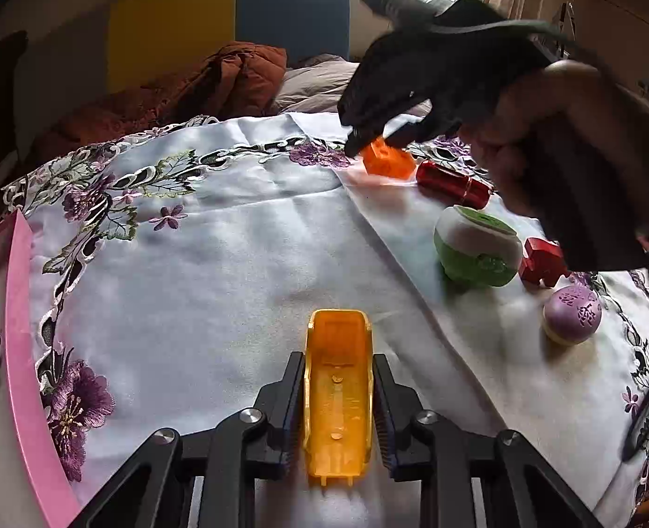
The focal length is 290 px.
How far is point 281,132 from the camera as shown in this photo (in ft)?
0.983

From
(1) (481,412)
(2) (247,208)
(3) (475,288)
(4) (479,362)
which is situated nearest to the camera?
(1) (481,412)

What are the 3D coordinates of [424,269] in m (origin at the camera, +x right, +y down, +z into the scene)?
(0.063, 0.003, 0.174)

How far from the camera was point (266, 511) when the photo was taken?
0.243 ft

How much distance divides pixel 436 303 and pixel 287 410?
0.361ft

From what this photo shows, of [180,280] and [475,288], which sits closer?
[180,280]

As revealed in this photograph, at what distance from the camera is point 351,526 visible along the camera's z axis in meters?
0.072

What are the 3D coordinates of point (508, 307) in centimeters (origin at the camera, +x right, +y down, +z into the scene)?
(12.1, 2.6, 16.0)

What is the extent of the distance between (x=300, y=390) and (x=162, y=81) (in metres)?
0.760

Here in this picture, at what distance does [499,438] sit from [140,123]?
62.1 cm

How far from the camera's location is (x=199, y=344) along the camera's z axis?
120 millimetres

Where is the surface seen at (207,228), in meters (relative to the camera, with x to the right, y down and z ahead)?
(-0.076, -0.024, 0.176)

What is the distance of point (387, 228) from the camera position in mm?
199

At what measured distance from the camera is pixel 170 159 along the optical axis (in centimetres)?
24.2

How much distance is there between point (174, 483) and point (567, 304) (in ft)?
0.700

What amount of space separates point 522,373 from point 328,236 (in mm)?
146

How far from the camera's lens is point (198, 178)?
0.219 m

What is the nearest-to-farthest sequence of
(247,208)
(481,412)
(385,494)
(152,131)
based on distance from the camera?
(385,494), (481,412), (247,208), (152,131)

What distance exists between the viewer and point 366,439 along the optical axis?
88 millimetres

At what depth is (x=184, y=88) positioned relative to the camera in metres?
0.465

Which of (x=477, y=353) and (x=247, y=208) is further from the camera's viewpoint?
(x=247, y=208)

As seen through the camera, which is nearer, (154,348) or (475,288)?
(154,348)

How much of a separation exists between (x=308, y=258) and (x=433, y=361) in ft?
0.297
